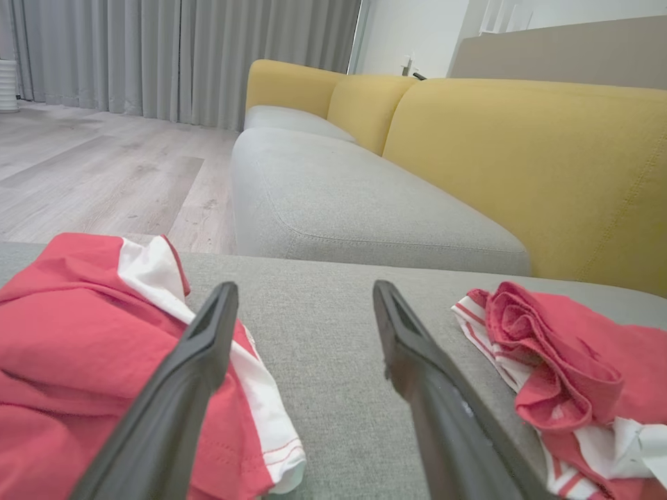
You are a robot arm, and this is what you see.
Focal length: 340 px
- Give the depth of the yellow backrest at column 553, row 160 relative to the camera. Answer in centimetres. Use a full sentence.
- Looking through the camera, the yellow backrest at column 553, row 160 is about 76.8 cm away.
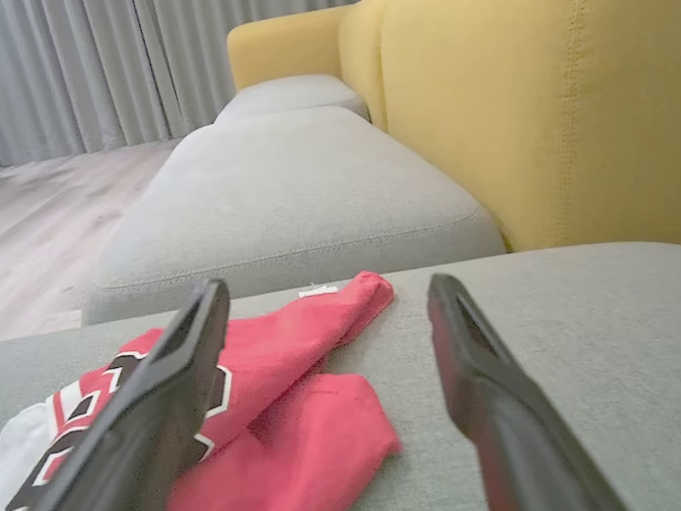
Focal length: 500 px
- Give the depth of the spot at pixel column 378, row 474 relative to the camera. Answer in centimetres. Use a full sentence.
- Looking through the camera, the spot at pixel column 378, row 474 is about 23.4 cm away.
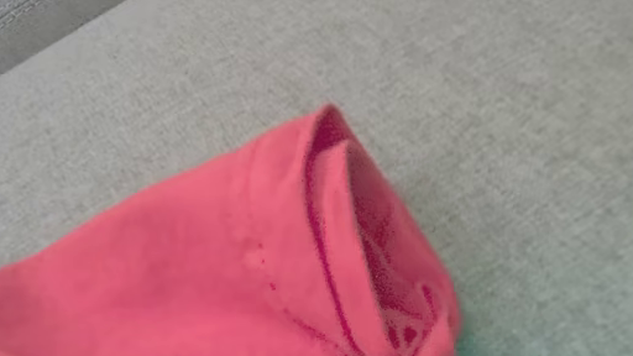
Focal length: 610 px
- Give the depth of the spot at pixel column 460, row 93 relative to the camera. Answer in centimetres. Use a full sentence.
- Looking through the camera, the spot at pixel column 460, row 93 is about 14.3 cm away.
